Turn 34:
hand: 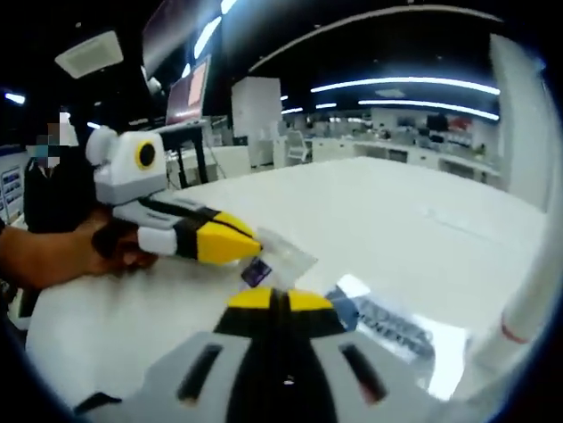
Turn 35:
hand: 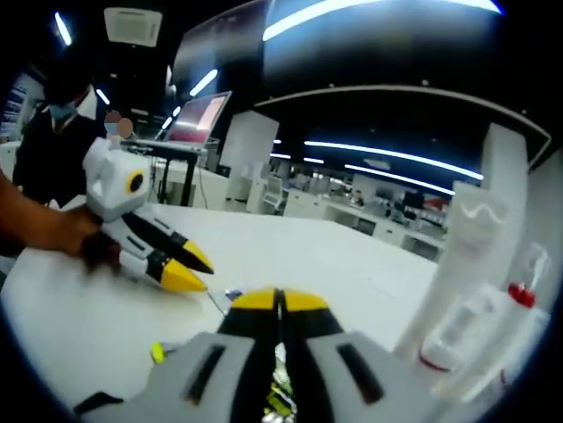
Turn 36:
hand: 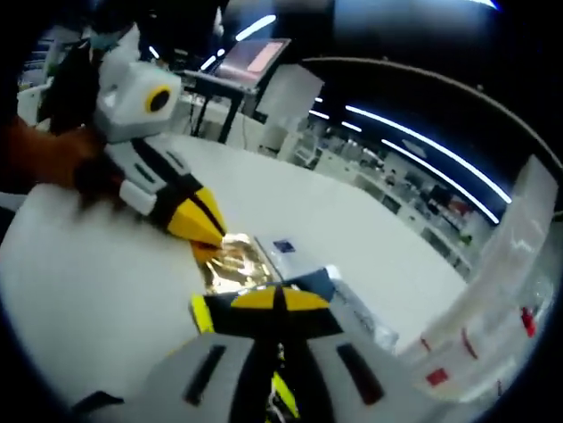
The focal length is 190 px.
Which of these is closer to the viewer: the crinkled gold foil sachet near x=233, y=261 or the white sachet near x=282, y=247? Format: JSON {"value": "crinkled gold foil sachet"}
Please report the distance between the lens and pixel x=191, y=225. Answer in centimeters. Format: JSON {"value_cm": 14.4}
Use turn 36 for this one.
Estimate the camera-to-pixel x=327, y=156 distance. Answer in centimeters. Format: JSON {"value_cm": 291.6}
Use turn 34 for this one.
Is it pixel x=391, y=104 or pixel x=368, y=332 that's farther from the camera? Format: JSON {"value": "pixel x=391, y=104"}
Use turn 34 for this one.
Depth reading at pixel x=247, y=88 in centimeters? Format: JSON {"value_cm": 402.8}
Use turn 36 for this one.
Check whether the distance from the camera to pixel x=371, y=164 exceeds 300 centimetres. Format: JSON {"value": true}
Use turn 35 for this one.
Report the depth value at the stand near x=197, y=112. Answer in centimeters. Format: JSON {"value_cm": 65.9}
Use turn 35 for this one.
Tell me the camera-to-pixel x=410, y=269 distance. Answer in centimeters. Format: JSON {"value_cm": 47.5}
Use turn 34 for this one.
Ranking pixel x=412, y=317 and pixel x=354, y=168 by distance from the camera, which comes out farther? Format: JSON {"value": "pixel x=354, y=168"}
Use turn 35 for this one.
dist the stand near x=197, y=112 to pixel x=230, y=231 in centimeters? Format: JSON {"value_cm": 56.5}
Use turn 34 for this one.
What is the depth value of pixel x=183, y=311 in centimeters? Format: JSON {"value_cm": 11.7}
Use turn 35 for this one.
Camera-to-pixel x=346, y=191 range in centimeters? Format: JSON {"value_cm": 506.1}
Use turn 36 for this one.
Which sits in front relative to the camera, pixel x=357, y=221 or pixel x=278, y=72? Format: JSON {"value": "pixel x=357, y=221"}
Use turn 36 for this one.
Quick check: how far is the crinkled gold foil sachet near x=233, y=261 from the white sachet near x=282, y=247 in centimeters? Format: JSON {"value_cm": 6.9}
